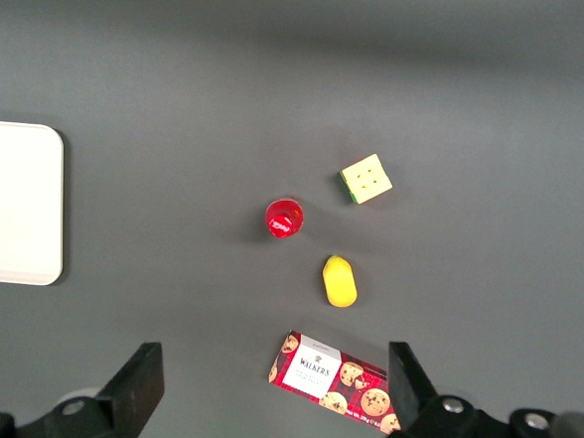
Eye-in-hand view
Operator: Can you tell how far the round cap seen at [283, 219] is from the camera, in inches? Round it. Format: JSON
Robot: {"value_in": 19}
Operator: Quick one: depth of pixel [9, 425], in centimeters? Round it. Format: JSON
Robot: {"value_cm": 10}
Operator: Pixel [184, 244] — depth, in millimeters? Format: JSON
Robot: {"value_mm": 597}
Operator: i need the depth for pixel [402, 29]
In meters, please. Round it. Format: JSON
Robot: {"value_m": 0.55}
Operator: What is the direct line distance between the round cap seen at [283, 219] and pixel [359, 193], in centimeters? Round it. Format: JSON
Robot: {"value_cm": 13}
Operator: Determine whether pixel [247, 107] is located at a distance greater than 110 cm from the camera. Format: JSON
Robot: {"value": false}
